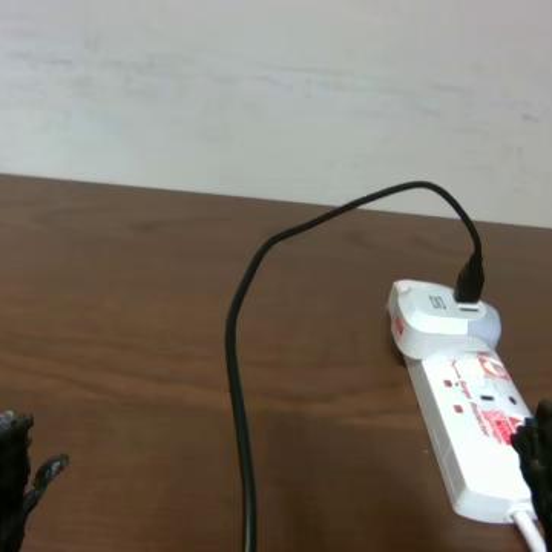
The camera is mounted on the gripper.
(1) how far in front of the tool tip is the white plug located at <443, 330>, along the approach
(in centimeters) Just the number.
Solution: 22.1
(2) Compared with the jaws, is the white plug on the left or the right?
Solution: right
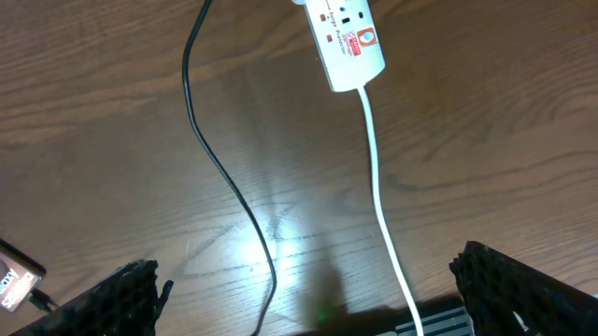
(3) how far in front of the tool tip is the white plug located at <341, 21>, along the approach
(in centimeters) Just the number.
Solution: 28.9
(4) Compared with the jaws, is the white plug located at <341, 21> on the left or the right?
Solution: right
